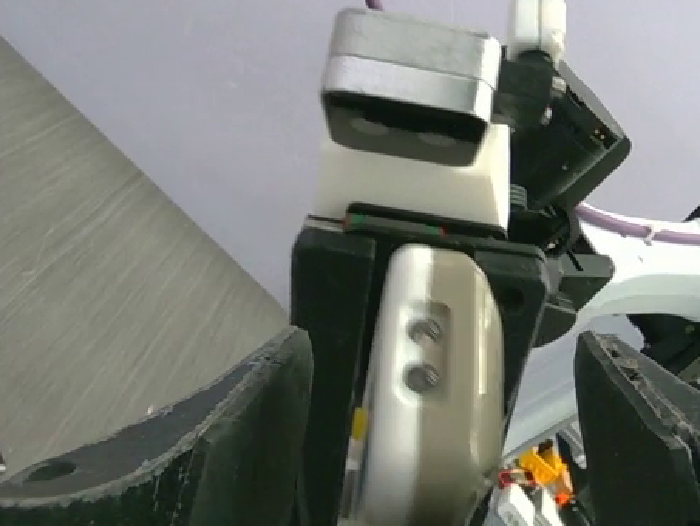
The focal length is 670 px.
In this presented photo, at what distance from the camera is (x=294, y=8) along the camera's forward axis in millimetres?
730

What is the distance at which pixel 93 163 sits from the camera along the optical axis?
72.3 centimetres

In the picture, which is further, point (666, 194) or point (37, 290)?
point (666, 194)

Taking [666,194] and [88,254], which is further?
[666,194]

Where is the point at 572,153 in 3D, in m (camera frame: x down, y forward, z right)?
(-0.043, 0.252, 0.087)

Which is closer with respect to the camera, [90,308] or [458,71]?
[458,71]

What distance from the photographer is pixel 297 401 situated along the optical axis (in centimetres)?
13.2

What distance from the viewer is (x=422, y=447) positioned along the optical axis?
0.323ft

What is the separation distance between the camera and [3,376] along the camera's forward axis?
493 mm

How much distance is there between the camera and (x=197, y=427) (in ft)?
0.306

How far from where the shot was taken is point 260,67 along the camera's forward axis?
760 millimetres

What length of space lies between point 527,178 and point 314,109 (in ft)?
1.789

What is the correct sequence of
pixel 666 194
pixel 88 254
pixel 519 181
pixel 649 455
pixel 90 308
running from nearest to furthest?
pixel 649 455
pixel 519 181
pixel 90 308
pixel 88 254
pixel 666 194

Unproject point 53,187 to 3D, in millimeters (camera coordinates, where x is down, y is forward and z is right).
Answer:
(-68, 653, -261)

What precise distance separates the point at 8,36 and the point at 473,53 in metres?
0.718

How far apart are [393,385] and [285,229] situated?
738 mm

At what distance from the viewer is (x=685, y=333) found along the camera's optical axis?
472 millimetres

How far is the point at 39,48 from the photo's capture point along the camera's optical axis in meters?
0.760

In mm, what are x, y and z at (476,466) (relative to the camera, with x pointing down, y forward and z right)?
(30, 96, 19)

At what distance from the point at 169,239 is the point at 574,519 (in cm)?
79.6

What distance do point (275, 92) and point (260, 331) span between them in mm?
267

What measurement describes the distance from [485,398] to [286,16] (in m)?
0.698

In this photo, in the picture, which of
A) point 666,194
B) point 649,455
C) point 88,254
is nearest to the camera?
point 649,455
